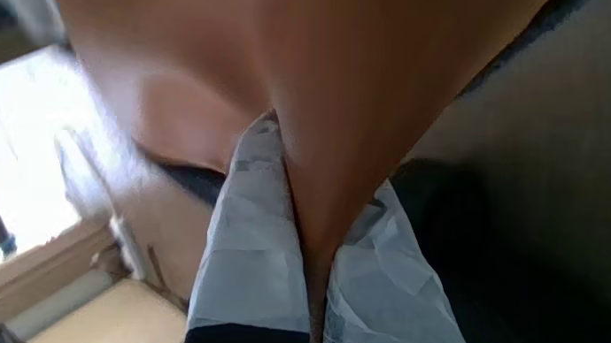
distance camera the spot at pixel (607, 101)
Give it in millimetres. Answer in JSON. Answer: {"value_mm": 502}
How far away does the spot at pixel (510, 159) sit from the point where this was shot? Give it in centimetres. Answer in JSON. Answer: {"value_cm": 59.8}
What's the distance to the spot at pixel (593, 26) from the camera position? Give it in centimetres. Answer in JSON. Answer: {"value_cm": 48.3}
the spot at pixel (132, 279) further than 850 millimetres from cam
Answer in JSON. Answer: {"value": true}
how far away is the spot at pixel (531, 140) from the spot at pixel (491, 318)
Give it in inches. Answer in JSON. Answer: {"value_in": 7.8}
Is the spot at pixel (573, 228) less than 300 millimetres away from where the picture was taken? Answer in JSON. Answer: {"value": false}
